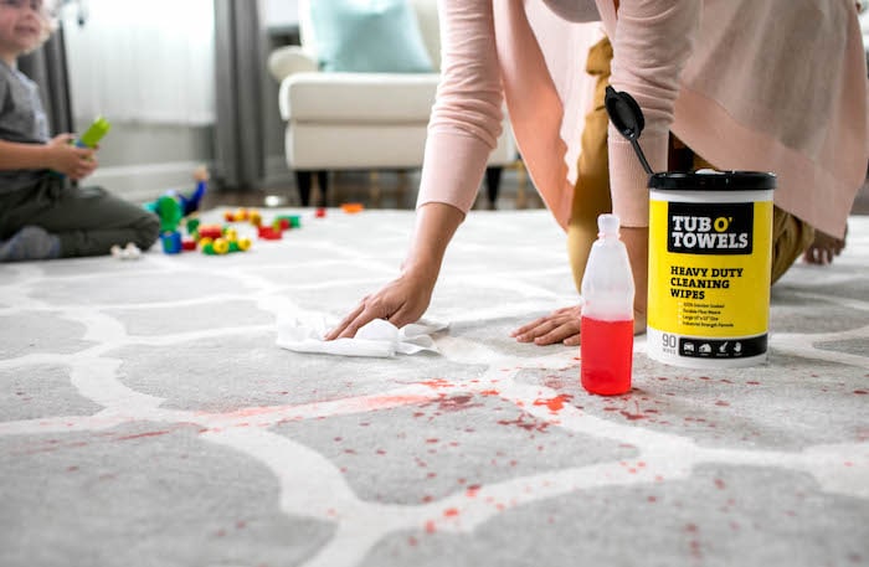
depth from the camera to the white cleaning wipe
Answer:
About 1.64 meters.
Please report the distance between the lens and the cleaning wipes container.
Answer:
The cleaning wipes container sits about 1.50 meters away.
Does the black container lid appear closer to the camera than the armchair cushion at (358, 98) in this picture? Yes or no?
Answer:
Yes
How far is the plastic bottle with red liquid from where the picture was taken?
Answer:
About 1.43 meters from the camera.
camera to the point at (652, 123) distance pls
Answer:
About 1.62 meters.
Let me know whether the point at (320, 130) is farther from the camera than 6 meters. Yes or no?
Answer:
No
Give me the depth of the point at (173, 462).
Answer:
Close to 1.29 meters.
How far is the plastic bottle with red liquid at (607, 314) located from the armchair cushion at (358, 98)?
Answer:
Roughly 2.67 meters.
